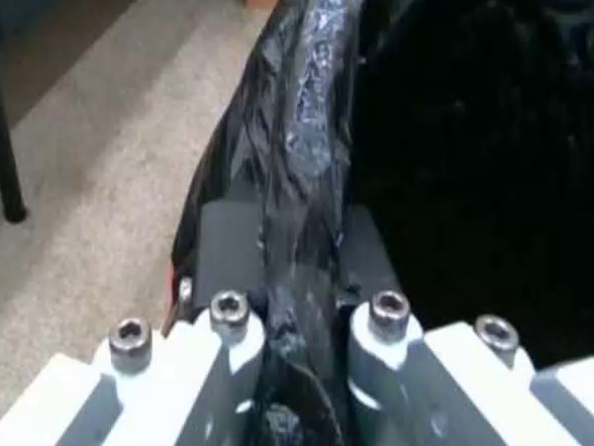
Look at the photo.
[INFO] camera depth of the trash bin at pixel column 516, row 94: 19.9cm
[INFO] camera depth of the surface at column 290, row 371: 8.7cm
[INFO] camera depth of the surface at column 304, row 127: 10.5cm
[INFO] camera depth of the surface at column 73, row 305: 53.3cm
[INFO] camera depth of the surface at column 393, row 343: 9.0cm
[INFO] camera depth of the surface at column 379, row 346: 8.9cm
